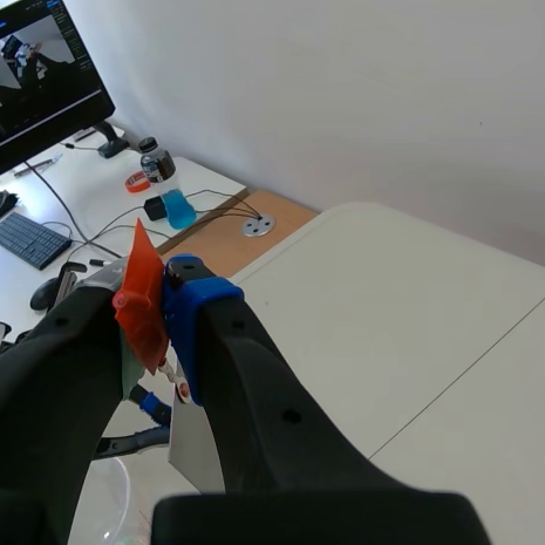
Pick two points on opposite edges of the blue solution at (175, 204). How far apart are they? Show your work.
Physical size ≈ 9.3 cm
Edge pixels: (169, 192), (187, 226)
Size in the image = √((187 - 169)² + (226 - 192)²) = 38 px
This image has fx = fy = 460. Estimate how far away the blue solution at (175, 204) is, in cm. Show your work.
Distance from the camera = focal length × physical size / size in the image = 460 × 9.3 / 38 = 112.6 cm
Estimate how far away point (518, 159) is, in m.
0.54
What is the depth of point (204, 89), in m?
1.08
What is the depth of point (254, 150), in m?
1.05
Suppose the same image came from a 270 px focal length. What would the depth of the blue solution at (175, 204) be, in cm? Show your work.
Distance from the camera = focal length × physical size / size in the image = 270 × 9.3 / 38 = 66.1 cm
